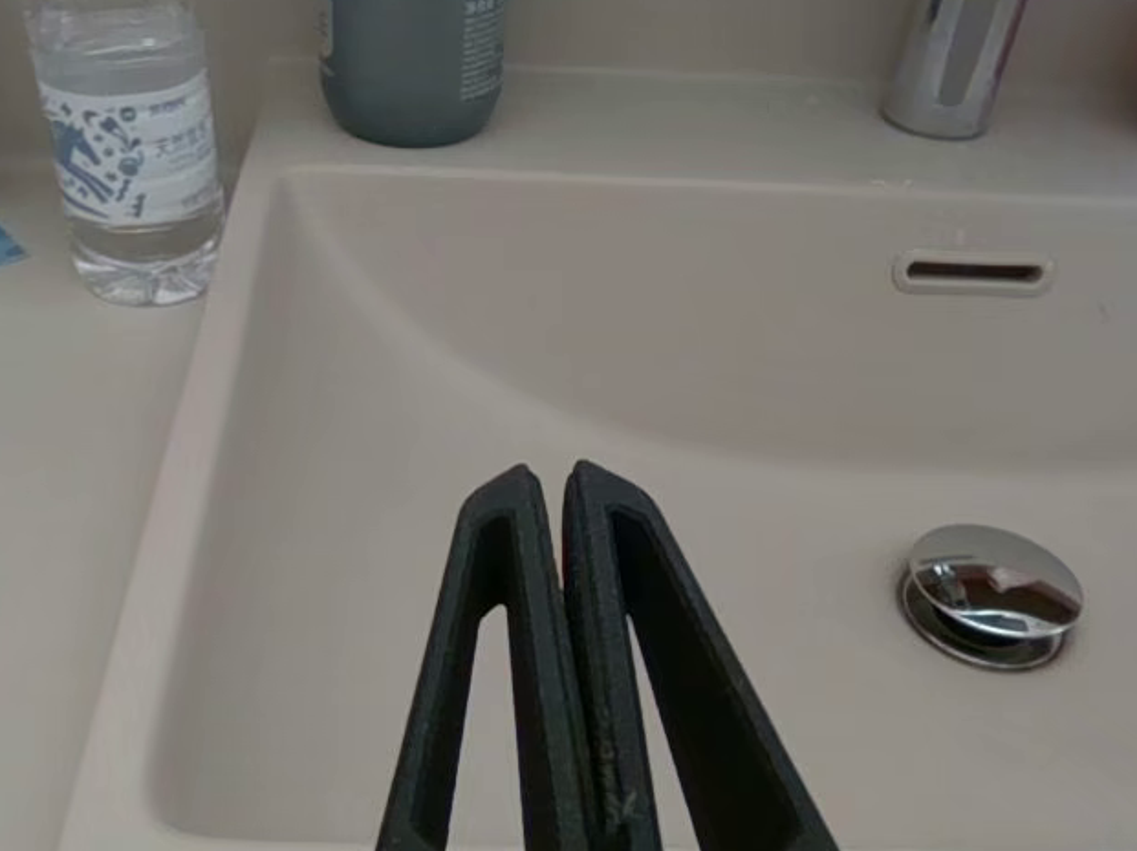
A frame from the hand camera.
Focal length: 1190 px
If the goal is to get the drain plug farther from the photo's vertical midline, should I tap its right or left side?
left
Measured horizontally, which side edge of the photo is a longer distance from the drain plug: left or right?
left
